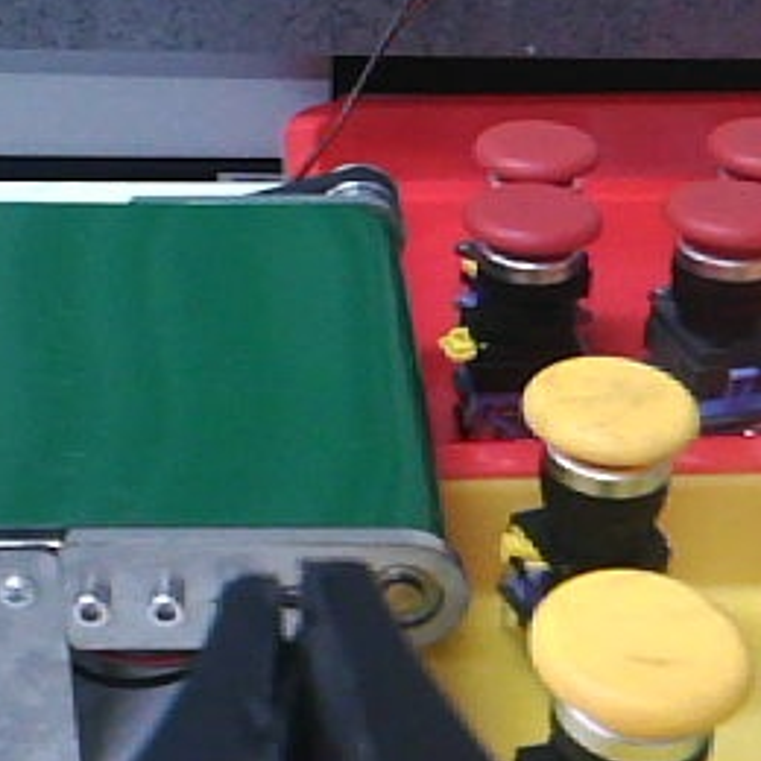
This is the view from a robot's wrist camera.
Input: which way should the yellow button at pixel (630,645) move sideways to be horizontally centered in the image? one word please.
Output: left
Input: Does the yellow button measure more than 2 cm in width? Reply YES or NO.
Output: YES
